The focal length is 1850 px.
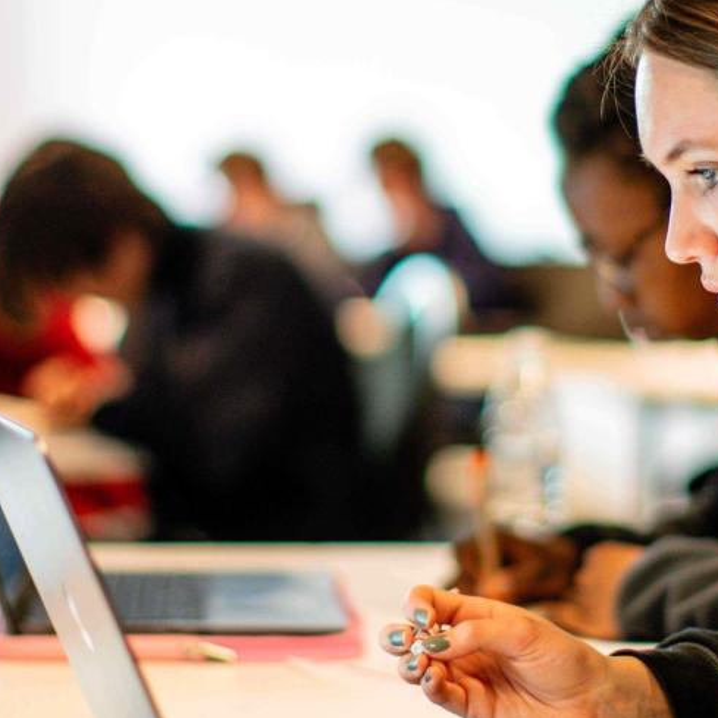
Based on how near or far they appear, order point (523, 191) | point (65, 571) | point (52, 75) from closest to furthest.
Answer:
point (65, 571) → point (523, 191) → point (52, 75)

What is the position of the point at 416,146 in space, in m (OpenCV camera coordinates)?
(0.22, -0.80, 6.91)

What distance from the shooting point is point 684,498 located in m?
2.12

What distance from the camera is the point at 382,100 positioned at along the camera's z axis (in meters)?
7.57

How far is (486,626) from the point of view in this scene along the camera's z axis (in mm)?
1182

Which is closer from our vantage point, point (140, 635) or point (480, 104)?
point (140, 635)

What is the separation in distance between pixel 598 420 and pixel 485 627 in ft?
17.5

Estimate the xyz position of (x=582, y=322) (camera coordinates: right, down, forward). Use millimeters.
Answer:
(685, -112, 5646)

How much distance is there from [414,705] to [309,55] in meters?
6.65

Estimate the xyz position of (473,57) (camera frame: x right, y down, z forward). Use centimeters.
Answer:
(44, -115, 700)

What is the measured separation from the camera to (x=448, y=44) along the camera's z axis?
7.13 metres

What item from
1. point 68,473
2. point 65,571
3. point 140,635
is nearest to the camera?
point 65,571

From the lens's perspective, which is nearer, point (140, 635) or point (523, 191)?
point (140, 635)

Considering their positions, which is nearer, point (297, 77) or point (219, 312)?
point (219, 312)

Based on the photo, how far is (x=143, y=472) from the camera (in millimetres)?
3294

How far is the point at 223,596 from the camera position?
187 cm

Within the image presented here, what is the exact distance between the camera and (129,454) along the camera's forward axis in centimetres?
334

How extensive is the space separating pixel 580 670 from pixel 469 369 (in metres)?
4.26

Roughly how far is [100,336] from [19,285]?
295 cm

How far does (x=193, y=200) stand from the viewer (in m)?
8.60

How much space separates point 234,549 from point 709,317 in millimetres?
688

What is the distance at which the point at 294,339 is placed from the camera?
10.7 ft

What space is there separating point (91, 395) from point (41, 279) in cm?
47
